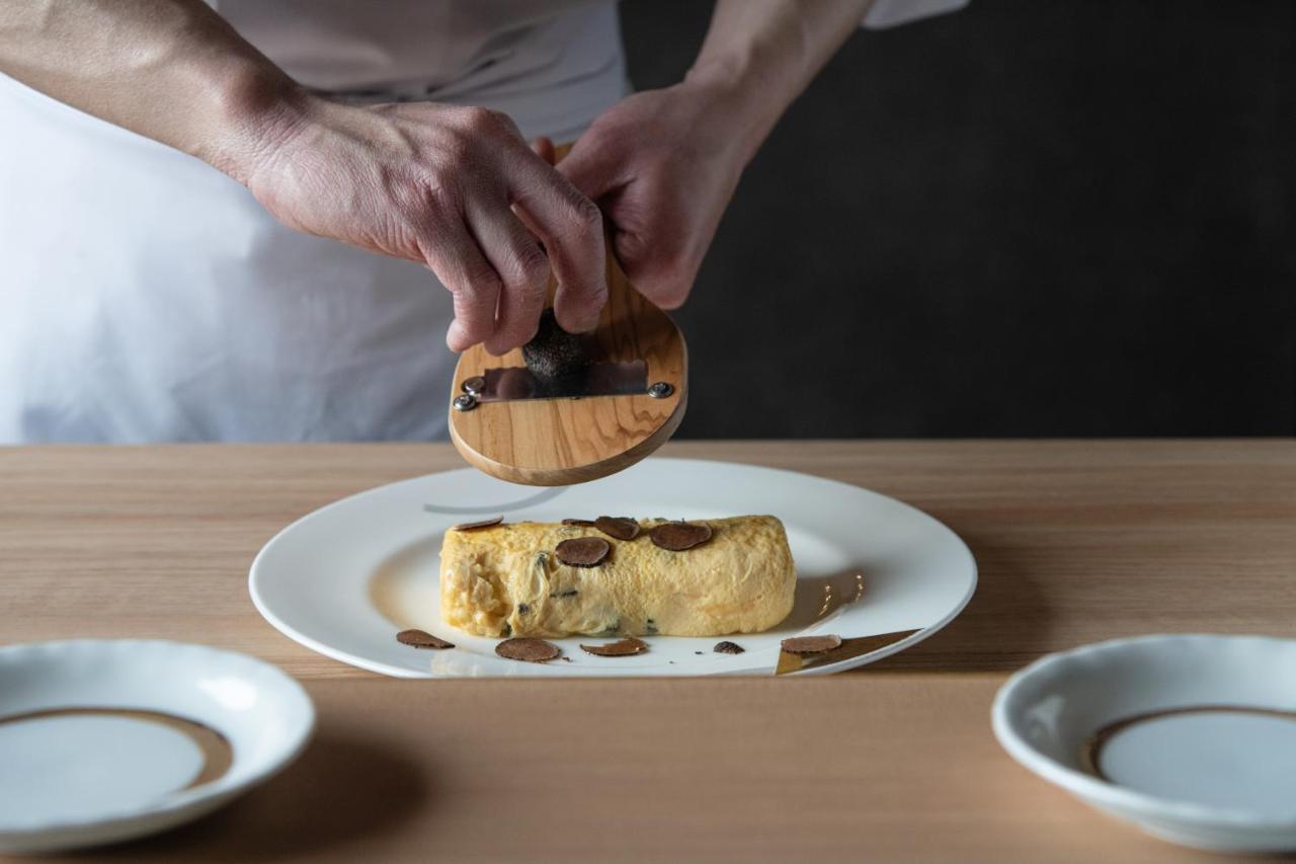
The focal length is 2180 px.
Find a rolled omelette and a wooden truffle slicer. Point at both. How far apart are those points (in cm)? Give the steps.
Rolled omelette: pixel (617, 583), depth ≈ 81.2 cm
Wooden truffle slicer: pixel (574, 397), depth ≈ 83.6 cm
Difference in the image plane ≈ 7.2 cm
Depth difference = 83.6 - 81.2 = 2.4 cm
Total distance = sqrt(difference in the image plane^2 + depth difference^2) = sqrt(7.2^2 + 2.4^2) = 7.6 cm
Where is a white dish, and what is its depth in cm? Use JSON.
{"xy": [410, 521], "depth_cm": 88.0}
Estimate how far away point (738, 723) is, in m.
0.58
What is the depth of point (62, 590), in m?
0.80
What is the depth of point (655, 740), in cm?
57.2
